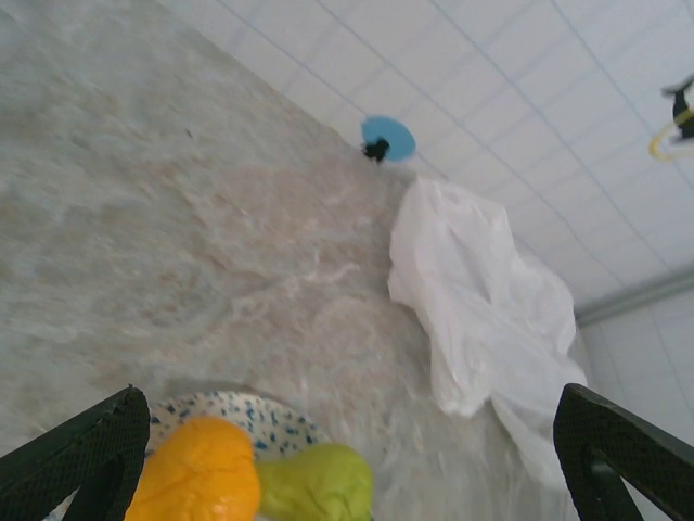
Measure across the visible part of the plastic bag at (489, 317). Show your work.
True size ≈ 37.9 cm
Endpoints: (430, 181), (564, 487)
Apparent size = √((564 - 430)² + (487 - 181)²) = 334 px
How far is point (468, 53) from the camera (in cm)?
50.3
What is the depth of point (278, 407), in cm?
31.3
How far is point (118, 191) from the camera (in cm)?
32.0
